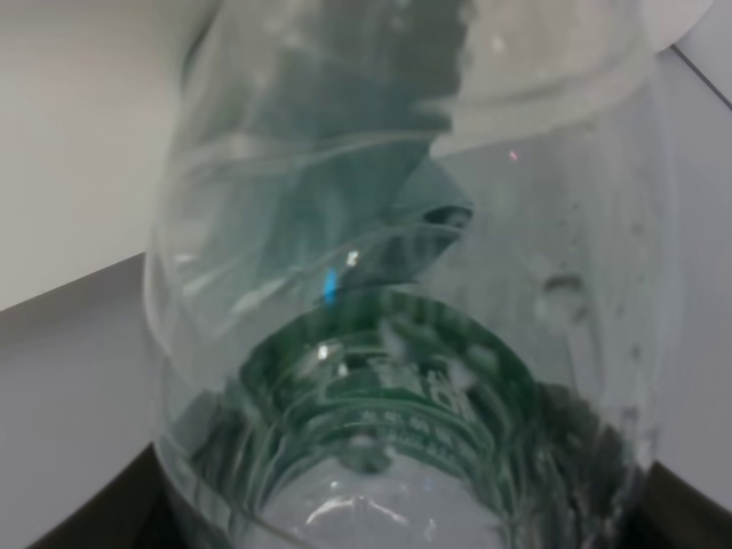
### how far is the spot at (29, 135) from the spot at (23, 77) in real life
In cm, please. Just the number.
2.6

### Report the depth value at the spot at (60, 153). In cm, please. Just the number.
24.6

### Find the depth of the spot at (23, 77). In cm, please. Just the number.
21.0

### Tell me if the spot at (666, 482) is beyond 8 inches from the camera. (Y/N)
N

